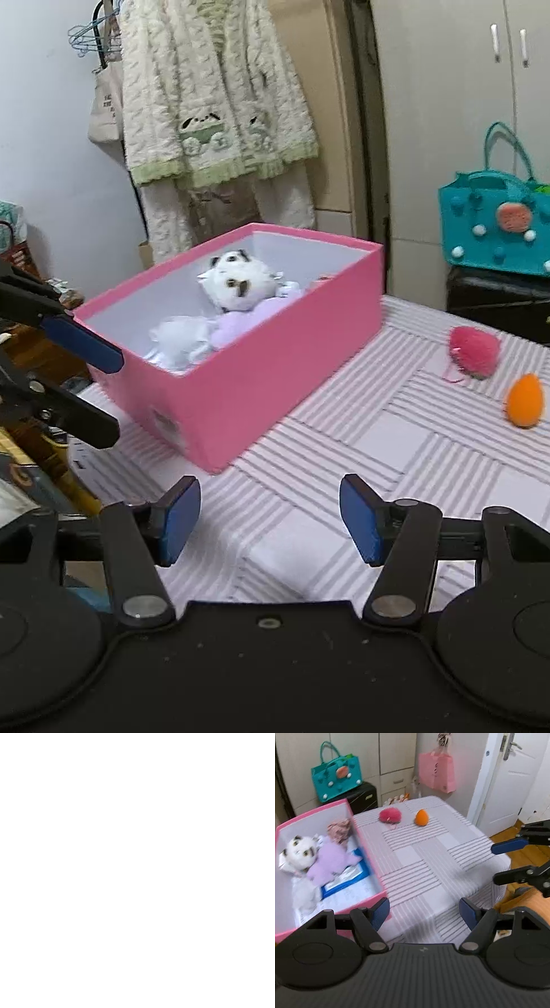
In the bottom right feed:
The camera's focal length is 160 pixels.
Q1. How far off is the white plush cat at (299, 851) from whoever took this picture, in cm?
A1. Somewhere near 25.0 cm.

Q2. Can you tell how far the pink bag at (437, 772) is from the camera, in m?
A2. Roughly 0.937 m from the viewpoint.

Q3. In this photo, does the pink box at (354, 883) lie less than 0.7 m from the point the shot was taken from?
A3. yes

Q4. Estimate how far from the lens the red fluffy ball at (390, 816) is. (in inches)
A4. Depth: 17.0 in.

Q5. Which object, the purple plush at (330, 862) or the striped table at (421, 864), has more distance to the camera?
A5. The striped table lies farther out.

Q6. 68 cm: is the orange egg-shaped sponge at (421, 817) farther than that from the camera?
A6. no

